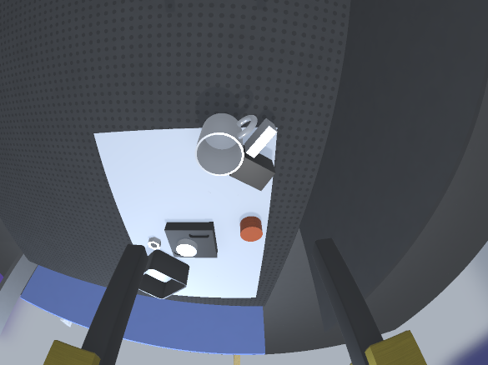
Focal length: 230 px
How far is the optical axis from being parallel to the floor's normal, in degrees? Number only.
35

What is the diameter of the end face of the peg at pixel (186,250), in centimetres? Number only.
5.2

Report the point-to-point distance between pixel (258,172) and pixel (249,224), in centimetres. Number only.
15.6

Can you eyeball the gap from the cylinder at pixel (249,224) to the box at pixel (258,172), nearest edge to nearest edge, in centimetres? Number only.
11.1

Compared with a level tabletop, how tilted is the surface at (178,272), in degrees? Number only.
90

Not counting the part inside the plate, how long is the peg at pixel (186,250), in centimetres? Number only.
1.7

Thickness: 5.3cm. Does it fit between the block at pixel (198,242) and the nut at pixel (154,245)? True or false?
False

